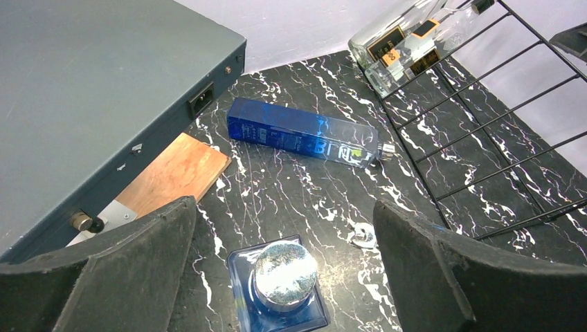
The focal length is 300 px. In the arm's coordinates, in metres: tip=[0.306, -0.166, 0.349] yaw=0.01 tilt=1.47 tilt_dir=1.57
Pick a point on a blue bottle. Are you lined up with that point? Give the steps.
Blue bottle: pixel (272, 268)
Where the gripper would land if it went straight down: (265, 312)
Offset right in the picture: about -0.004 m
Offset up in the picture: about -0.024 m (measured in the arm's xy plane; from this camera angle, the point appears above the landing spot)
Picture right, in the arm's axes = (cos(yaw), sin(yaw)) = (cos(0.01), sin(0.01)) = (1.000, 0.010)
Picture up, in the arm's axes = (-sin(yaw), cos(yaw)) = (-0.010, 1.000)
Move = offset right * picture right + offset up * picture up = -0.004 * (1.000, 0.010) + (-0.024) * (-0.010, 1.000) = (-0.004, -0.024) m
New position = tip + move = (0.306, -0.166) + (-0.004, -0.024) = (0.302, -0.190) m
Length of the move = sqrt((-0.004)^2 + (-0.024)^2) = 0.024 m
Lined up (within 0.02 m)? 0.024 >= 0.02, so no
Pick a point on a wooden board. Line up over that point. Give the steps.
Wooden board: pixel (182, 173)
Where the gripper would land if it went straight down: (265, 312)
Offset right in the picture: about -0.154 m
Offset up in the picture: about 0.219 m
Picture right, in the arm's axes = (cos(yaw), sin(yaw)) = (cos(0.01), sin(0.01)) = (1.000, 0.010)
Picture up, in the arm's axes = (-sin(yaw), cos(yaw)) = (-0.010, 1.000)
Move = offset right * picture right + offset up * picture up = -0.154 * (1.000, 0.010) + 0.219 * (-0.010, 1.000) = (-0.156, 0.217) m
New position = tip + move = (0.306, -0.166) + (-0.156, 0.217) = (0.150, 0.051) m
Length of the move = sqrt((-0.156)^2 + 0.217^2) = 0.267 m
Lined up before the move (within 0.02 m)? 0.267 >= 0.02, so no
